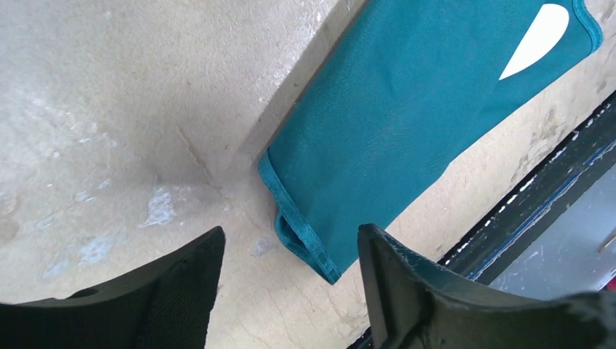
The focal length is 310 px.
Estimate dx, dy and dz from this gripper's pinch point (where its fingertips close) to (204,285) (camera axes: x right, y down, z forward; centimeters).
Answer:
(-3.4, 1.6, -2.9)

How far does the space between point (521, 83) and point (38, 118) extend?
0.901 feet

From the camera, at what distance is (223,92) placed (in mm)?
147

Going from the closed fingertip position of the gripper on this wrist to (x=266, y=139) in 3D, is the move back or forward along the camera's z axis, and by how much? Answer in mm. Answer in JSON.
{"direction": "forward", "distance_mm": 20}

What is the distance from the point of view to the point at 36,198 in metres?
0.133

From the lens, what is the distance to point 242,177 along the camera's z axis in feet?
0.565

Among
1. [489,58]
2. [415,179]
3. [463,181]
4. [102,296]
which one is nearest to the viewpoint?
[102,296]

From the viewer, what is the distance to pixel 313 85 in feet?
0.503

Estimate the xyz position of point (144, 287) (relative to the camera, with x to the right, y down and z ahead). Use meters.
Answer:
(-0.042, 0.028, 0.078)

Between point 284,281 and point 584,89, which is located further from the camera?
point 584,89

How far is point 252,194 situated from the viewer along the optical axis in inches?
7.09

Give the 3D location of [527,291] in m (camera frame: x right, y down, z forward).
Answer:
(0.318, 0.168, 0.458)

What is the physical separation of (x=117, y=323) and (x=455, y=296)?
75mm

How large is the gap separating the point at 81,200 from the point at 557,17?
278 mm

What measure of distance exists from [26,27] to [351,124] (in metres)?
0.133

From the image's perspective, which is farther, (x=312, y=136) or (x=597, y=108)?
(x=597, y=108)

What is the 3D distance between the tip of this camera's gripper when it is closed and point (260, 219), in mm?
49

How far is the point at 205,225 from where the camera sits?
176mm

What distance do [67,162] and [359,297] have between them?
239 mm

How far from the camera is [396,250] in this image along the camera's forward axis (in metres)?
0.111

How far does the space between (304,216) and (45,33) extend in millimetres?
128

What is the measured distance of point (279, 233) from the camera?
0.197 metres

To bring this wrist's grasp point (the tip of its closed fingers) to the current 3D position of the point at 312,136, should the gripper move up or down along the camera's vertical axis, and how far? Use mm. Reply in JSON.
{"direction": "up", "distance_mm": 45}

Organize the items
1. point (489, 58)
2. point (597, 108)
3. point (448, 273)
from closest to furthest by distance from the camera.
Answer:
point (448, 273)
point (489, 58)
point (597, 108)

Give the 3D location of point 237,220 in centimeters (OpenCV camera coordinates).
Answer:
(-4.4, 2.5, 18.4)

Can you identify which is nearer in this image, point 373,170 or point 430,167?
point 373,170

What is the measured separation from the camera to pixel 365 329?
314mm
